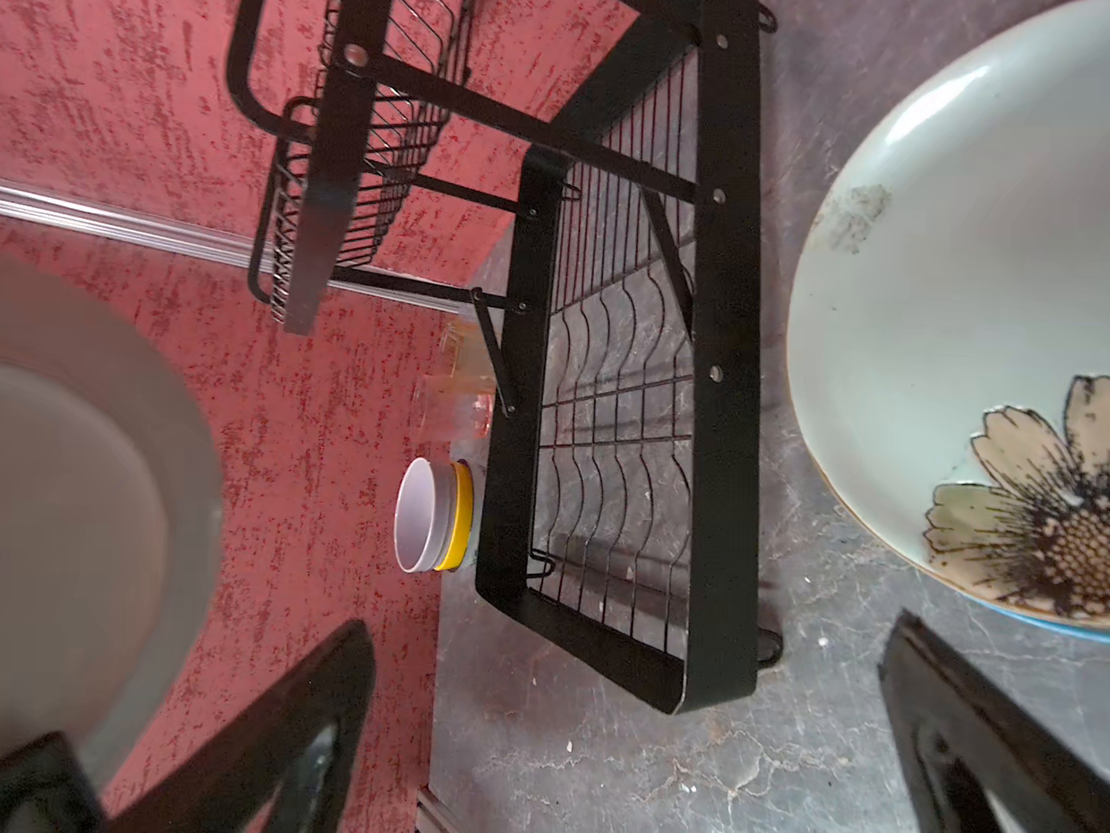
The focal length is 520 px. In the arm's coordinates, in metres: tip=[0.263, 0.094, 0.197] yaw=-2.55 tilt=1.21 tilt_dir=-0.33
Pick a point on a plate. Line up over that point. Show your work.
Plate: pixel (1080, 344)
Where the gripper would land: (1008, 616)
Offset right in the picture ≈ 0.036 m
Offset up in the picture ≈ 0.081 m
Picture right, in the arm's axes = (cos(yaw), sin(yaw)) = (cos(-2.55), sin(-2.55)) = (-0.830, -0.558)
Picture up, in the arm's axes = (-sin(yaw), cos(yaw)) = (0.558, -0.830)
Move = offset right × picture right + offset up × picture up = 0.036 × (-0.830, -0.558) + 0.081 × (0.558, -0.830) = (0.015, -0.087) m
New position = tip + move = (0.263, 0.094) + (0.015, -0.087) = (0.278, 0.007) m
Length of the move = √(0.015² + (-0.087)²) = 0.088 m
Lined up to begin with (within 0.02 m)? 0.088 ≥ 0.02, so no
